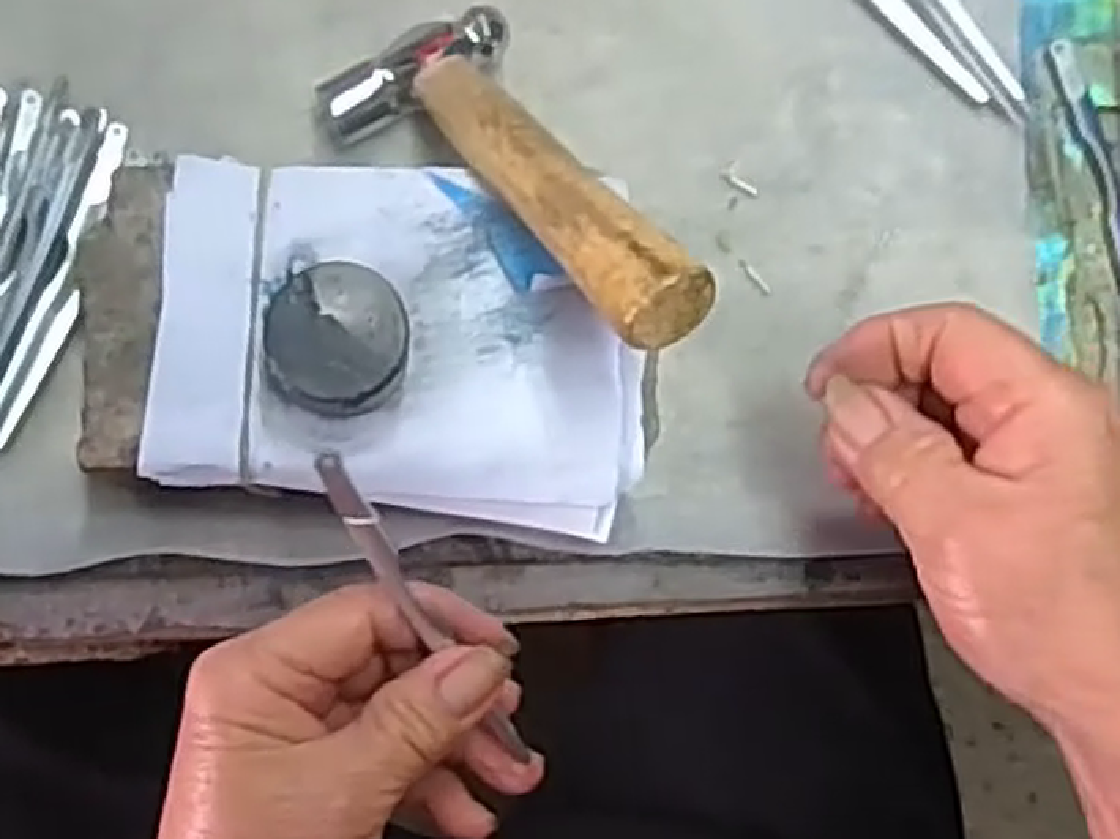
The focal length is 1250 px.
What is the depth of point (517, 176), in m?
0.333
